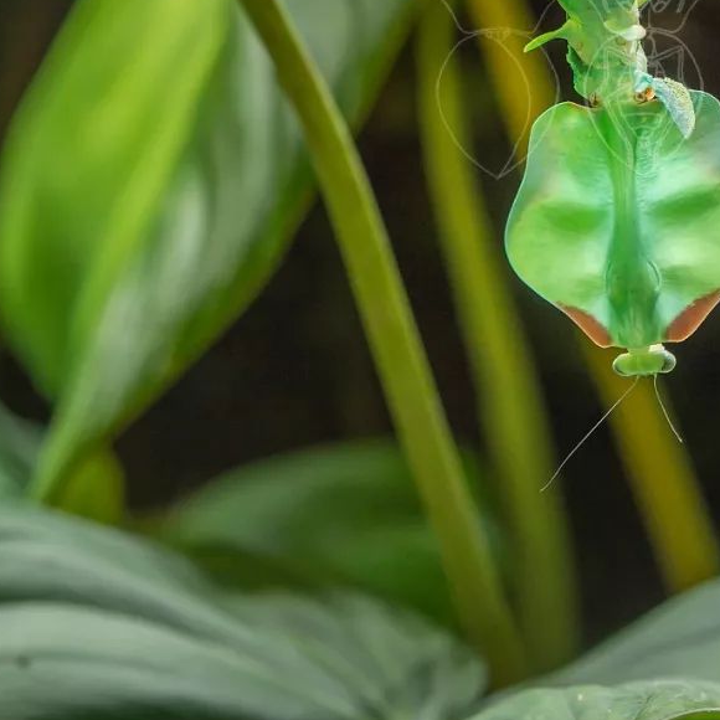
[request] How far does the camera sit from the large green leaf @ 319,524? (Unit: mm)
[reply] It's roughly 249 mm from the lens.
